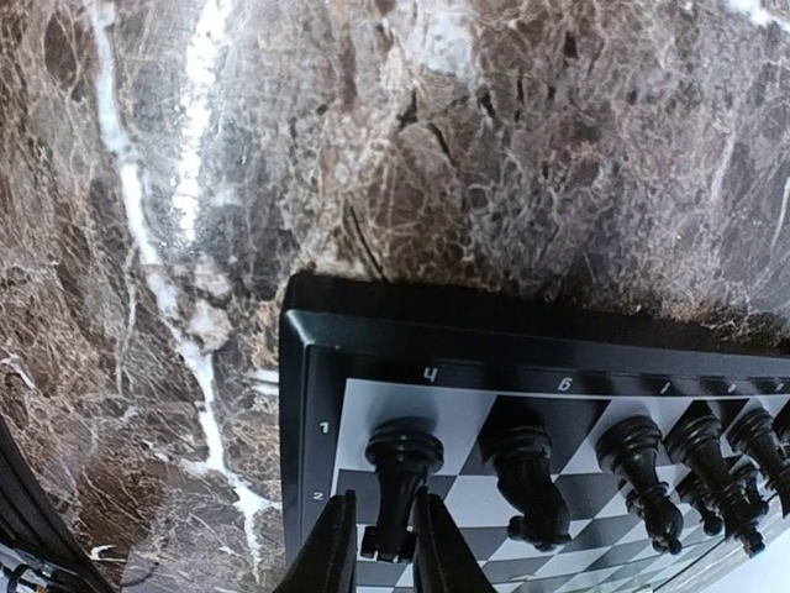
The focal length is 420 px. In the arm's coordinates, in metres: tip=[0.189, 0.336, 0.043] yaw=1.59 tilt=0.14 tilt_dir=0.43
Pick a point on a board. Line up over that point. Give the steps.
Board: at (309, 371)
Where the gripper would land: (382, 474)
Offset right in the image ≈ -0.014 m
Offset up in the image ≈ 0.037 m
Image right, in the arm's axes = (cos(yaw), sin(yaw)) = (cos(1.59), sin(1.59)) = (-0.019, 1.000)
Image up, in the arm's axes = (-sin(yaw), cos(yaw)) = (-1.000, -0.019)
Move = offset right · image right + offset up · image up = -0.014 · (-0.019, 1.000) + 0.037 · (-1.000, -0.019) = (-0.037, -0.015) m
Target = tip + move = (0.189, 0.336) + (-0.037, -0.015) = (0.152, 0.321) m
Length of the move = √((-0.037)² + (-0.015)²) = 0.040 m
Lined up already (within 0.02 m)? 0.040 ≥ 0.02, so no
